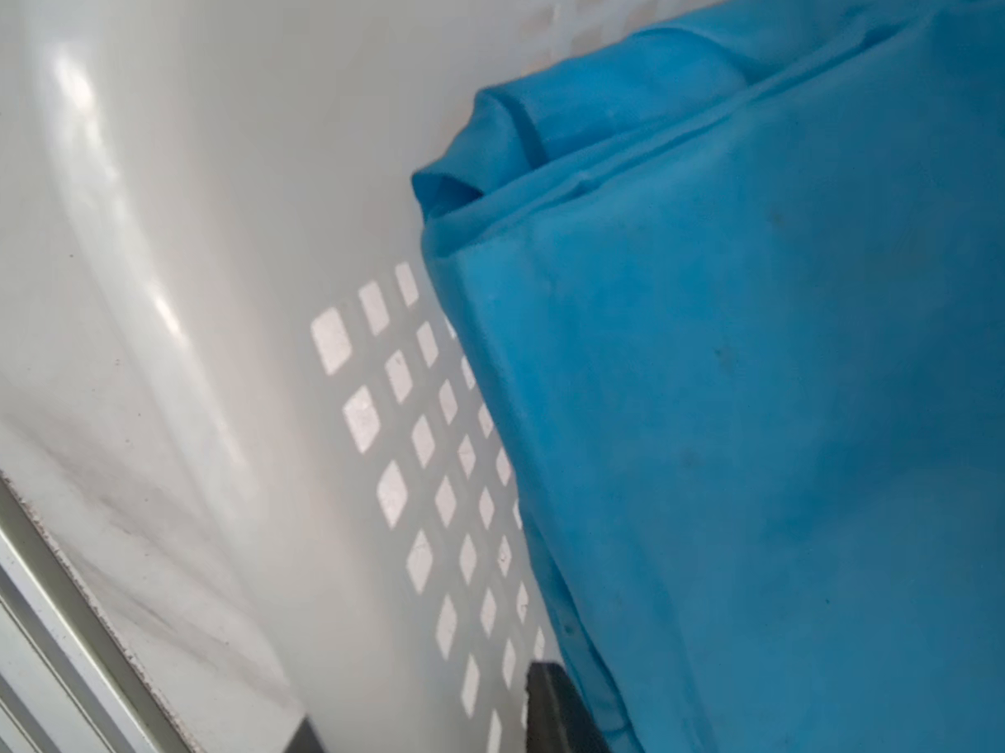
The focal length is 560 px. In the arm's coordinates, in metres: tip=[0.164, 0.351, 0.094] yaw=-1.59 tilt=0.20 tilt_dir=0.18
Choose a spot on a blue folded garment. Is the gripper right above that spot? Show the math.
Blue folded garment: at (879, 398)
Going straight down, the gripper lands at: (463, 485)
Offset right in the picture: about 0.096 m
Offset up in the picture: about 0.037 m
Picture right, in the arm's axes = (cos(yaw), sin(yaw)) = (cos(-1.59), sin(-1.59)) = (-0.019, -1.000)
Picture up, in the arm's axes = (-sin(yaw), cos(yaw)) = (1.000, -0.019)
Move = offset right * picture right + offset up * picture up = 0.096 * (-0.019, -1.000) + 0.037 * (1.000, -0.019) = (0.035, -0.097) m
New position = tip + move = (0.164, 0.351) + (0.035, -0.097) = (0.199, 0.254) m
Length of the move = sqrt(0.035^2 + (-0.097)^2) = 0.103 m
Lined up (within 0.02 m)? 0.103 >= 0.02, so no
